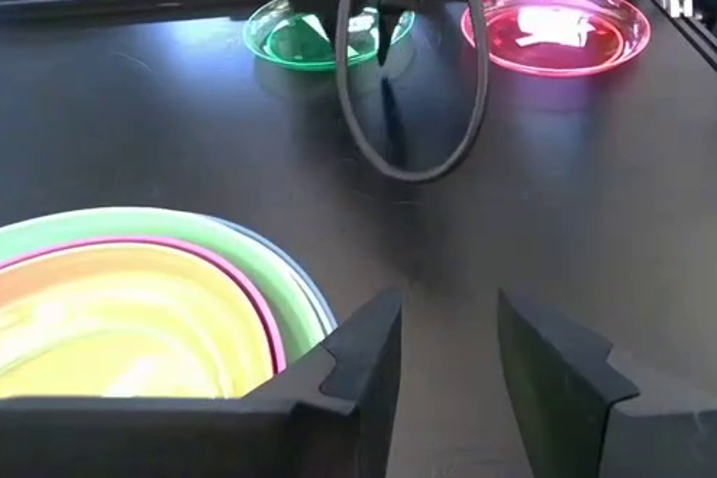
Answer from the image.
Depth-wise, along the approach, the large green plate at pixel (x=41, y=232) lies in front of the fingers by 4.7 in.
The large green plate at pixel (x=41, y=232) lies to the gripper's left.
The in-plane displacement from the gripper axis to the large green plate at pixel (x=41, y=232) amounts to 7.6 in to the left and 1.1 in down.
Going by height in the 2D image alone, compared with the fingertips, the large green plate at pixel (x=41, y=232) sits higher.
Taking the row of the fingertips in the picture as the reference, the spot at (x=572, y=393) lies below it.
